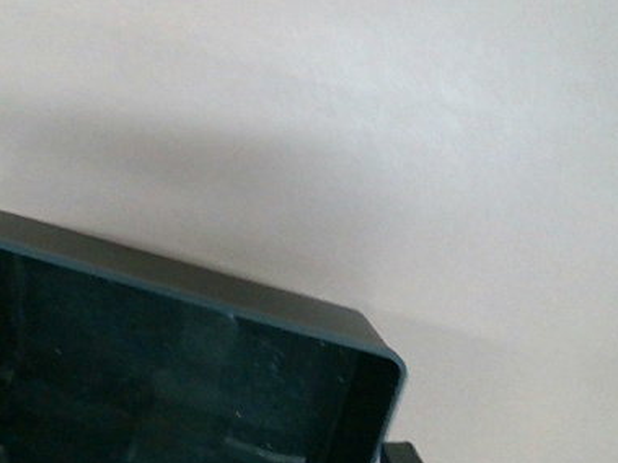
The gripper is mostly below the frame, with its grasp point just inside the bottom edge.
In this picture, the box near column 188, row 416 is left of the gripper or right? left
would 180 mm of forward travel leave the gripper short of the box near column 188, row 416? yes
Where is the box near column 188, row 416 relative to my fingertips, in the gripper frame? 23 mm left, 121 mm down, 300 mm forward
